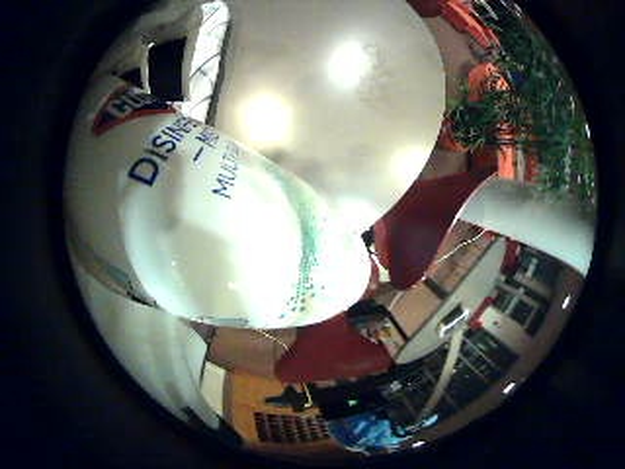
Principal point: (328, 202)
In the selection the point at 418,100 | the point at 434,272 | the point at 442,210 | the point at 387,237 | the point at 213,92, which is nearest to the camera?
the point at 213,92

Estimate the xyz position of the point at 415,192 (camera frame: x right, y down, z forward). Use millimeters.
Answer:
(309, -13, 502)

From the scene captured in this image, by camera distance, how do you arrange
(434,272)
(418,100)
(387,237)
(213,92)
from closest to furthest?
(213,92) → (418,100) → (387,237) → (434,272)

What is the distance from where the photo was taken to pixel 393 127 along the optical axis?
213mm

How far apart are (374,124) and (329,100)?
0.075 m

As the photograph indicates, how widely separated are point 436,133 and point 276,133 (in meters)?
0.286

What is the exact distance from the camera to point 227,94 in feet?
0.493

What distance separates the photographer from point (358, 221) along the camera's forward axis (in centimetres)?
22.3

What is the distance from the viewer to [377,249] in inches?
21.32

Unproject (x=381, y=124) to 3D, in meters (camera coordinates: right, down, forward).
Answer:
(0.078, -0.111, 0.208)

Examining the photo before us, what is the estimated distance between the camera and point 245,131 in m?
0.167

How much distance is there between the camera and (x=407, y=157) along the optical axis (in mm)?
227

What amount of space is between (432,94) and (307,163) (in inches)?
11.44

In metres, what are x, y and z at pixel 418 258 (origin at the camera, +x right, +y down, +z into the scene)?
(0.211, 0.153, 0.308)

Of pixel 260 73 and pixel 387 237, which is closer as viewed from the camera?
pixel 260 73

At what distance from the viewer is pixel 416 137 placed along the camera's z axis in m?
0.226

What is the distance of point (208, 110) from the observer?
146 mm

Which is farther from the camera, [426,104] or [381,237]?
[381,237]

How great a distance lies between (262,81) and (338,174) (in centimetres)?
17.4

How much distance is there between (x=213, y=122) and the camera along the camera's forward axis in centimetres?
15.2

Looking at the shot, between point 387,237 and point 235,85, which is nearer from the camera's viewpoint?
point 235,85

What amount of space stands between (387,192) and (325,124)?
0.140 m

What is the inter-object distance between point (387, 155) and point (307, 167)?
0.125 meters
